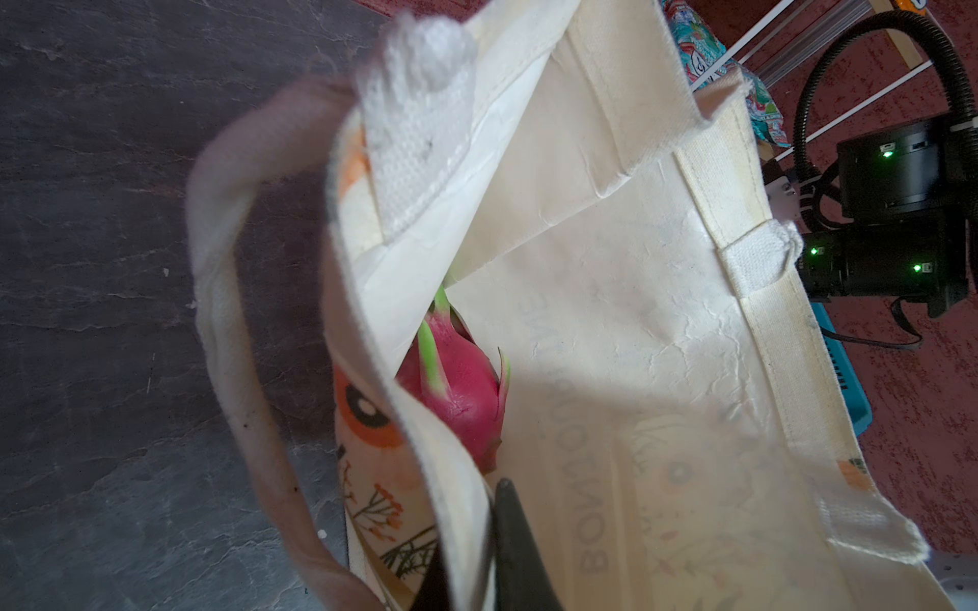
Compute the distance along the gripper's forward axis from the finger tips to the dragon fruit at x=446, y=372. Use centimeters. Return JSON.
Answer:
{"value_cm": 12.6}
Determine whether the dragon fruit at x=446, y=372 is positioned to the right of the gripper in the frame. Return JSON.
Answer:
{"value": false}
